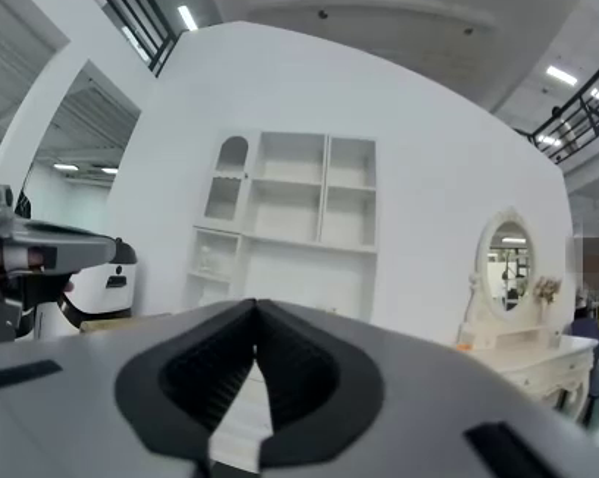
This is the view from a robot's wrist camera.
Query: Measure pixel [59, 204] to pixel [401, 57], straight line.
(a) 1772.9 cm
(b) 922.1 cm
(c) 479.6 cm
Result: b
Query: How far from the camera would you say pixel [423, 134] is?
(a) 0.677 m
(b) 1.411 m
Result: b
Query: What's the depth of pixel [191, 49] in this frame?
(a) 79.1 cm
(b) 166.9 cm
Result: b
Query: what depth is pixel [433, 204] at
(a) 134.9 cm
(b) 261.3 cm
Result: a
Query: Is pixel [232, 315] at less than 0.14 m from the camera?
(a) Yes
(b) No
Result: a
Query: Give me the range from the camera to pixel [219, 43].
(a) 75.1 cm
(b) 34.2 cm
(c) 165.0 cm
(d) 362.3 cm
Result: c
